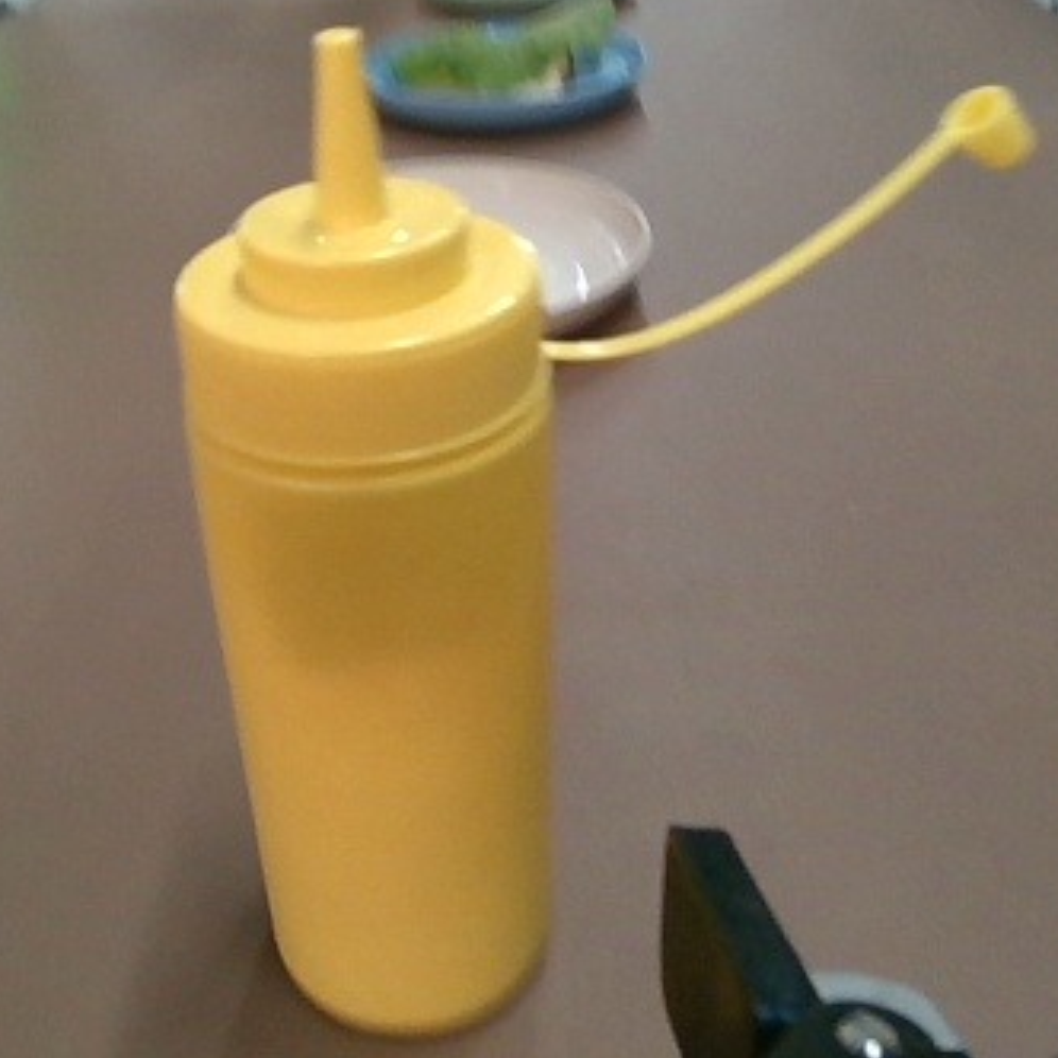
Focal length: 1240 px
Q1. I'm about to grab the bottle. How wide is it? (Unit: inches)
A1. 2.3

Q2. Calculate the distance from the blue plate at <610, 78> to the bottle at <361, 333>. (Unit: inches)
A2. 27.3

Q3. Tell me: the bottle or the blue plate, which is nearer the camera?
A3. bottle

